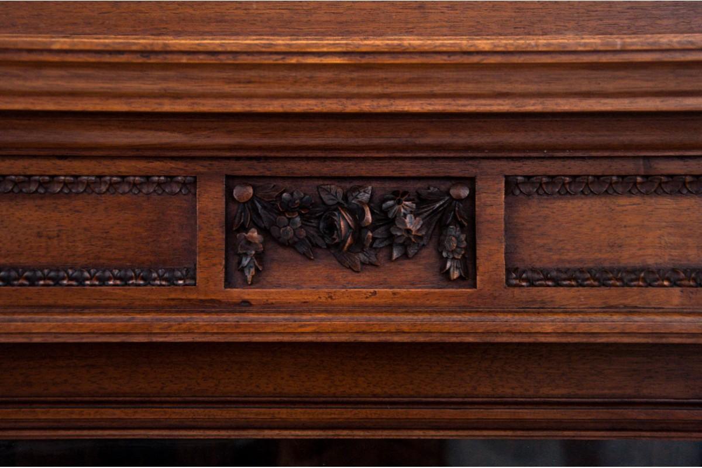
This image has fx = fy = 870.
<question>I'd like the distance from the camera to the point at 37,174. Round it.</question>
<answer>Maybe 72 cm.</answer>
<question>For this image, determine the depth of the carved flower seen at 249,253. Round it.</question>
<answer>72 cm from the camera.</answer>
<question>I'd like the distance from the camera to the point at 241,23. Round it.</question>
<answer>It's roughly 70 cm from the lens.</answer>
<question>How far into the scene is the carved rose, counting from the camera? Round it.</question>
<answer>Maybe 72 cm.</answer>
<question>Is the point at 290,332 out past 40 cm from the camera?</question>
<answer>yes</answer>
